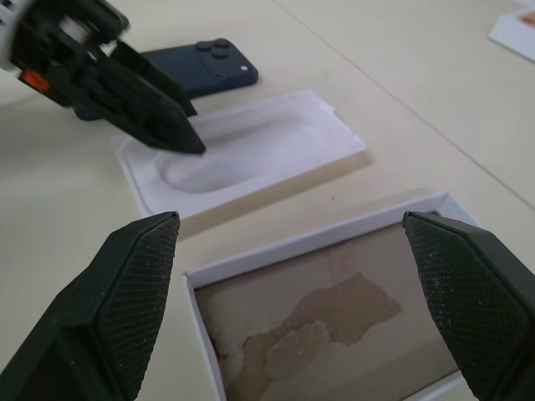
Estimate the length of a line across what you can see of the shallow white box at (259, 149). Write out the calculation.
True span ≈ 17.4 cm
Endpoints: (129, 183), (347, 127)
Span in pixels = sqrt((347 - 129)^2 + (183 - 127)^2) = 225 px
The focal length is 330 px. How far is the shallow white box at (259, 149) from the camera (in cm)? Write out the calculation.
Distance from the camera = focal length * true span / span in pixels = 330 * 17.4 / 225 = 25.5 cm
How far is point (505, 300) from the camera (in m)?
0.061
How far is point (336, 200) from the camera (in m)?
0.222
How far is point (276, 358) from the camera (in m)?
0.158
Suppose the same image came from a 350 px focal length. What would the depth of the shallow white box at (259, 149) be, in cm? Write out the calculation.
Distance from the camera = focal length * true span / span in pixels = 350 * 17.4 / 225 = 27.1 cm
